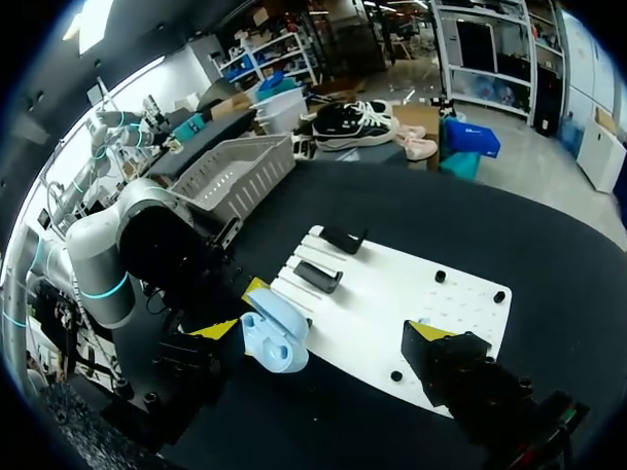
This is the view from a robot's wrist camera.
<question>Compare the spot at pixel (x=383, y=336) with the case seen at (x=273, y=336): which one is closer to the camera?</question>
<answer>the case seen at (x=273, y=336)</answer>
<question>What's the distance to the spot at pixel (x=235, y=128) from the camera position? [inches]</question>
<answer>~47.5 in</answer>
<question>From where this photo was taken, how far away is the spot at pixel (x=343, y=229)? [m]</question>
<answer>~0.325 m</answer>
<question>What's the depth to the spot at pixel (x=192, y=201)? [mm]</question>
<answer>~412 mm</answer>
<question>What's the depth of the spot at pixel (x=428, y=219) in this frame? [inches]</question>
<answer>~11.1 in</answer>
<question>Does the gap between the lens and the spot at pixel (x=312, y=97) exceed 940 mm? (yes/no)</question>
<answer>yes</answer>
